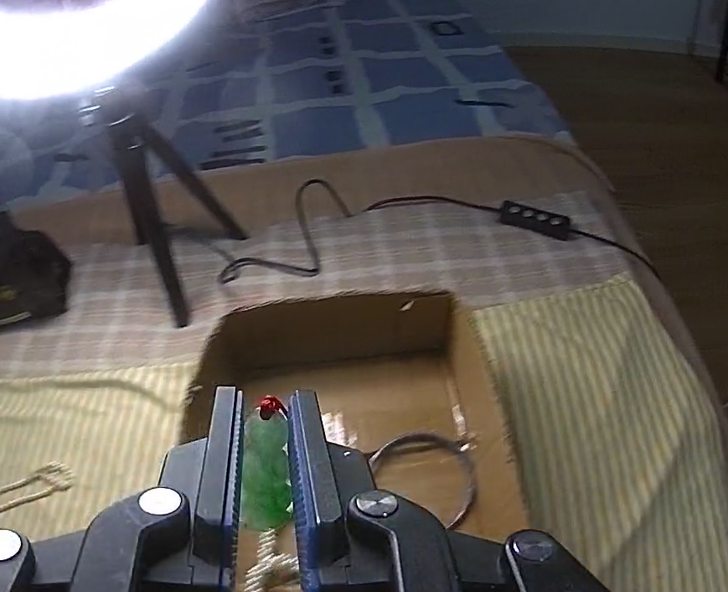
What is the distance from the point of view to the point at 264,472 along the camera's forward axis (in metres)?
0.116

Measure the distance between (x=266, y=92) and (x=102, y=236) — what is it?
367 mm

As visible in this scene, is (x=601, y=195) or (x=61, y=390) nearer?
(x=61, y=390)

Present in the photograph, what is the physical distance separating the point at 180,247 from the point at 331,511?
1.453ft

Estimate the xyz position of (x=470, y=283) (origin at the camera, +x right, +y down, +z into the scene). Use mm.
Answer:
(90, -10, 427)

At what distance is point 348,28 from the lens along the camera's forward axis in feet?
2.941

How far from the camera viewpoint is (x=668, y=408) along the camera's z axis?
326 millimetres

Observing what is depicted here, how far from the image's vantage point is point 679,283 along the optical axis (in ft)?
2.837

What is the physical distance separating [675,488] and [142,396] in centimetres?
39.4

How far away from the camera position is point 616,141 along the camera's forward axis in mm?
1186

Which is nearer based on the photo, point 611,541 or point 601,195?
point 611,541

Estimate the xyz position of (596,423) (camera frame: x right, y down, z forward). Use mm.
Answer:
(165, 88, 328)

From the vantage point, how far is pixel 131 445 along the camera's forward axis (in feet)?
1.093

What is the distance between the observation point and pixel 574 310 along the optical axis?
15.46 inches

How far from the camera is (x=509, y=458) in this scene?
0.856ft

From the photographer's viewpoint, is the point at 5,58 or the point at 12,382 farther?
the point at 12,382

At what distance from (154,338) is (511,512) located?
1.005 feet

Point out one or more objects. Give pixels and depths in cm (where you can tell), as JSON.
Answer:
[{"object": "box", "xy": [337, 326], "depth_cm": 35.2}, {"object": "green pendant", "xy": [268, 472], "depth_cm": 11.6}, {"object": "thin bangle", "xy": [427, 476]}, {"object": "small tripod", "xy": [153, 224], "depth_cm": 38.3}]
